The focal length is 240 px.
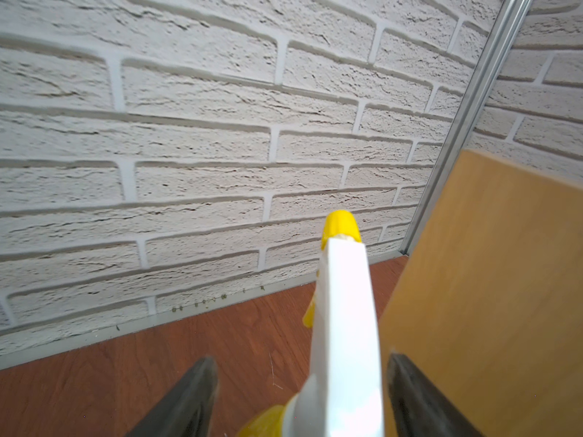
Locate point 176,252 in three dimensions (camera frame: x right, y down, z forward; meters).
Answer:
(-0.162, 0.046, 0.356)

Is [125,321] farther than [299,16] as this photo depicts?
Yes

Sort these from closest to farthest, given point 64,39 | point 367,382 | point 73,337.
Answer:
point 367,382, point 64,39, point 73,337

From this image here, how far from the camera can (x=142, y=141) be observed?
277 mm

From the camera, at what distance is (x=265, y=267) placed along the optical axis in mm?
447

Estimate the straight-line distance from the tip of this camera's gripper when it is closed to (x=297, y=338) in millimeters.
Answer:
287

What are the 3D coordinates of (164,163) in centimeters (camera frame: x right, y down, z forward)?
(-14.7, -6.0, 29.8)

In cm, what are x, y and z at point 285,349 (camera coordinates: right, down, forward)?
(-0.8, 17.2, 34.0)

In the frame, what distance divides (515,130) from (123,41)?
0.598 meters

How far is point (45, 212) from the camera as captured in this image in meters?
0.268

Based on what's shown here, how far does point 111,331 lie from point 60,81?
0.292m

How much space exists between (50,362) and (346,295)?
0.390 metres

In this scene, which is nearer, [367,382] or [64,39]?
[367,382]

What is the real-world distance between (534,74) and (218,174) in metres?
0.549

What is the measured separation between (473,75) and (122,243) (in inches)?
25.31

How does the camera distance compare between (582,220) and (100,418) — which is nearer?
(582,220)

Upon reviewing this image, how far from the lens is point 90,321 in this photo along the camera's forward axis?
342 millimetres

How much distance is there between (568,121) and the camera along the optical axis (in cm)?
37.6

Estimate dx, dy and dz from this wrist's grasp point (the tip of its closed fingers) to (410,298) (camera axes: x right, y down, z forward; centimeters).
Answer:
(5.3, -1.6, 2.3)

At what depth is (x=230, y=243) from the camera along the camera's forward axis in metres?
0.389

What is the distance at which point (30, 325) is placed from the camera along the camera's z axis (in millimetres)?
310

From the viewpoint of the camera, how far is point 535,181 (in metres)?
0.074

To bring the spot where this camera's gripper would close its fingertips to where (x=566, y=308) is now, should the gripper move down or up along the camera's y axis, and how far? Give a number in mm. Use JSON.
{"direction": "up", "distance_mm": 28}

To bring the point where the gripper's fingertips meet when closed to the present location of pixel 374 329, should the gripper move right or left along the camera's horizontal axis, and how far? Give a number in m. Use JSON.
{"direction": "right", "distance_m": 0.019}

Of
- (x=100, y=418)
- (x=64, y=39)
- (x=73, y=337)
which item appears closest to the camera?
(x=64, y=39)

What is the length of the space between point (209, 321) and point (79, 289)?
0.533ft

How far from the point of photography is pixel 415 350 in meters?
0.114
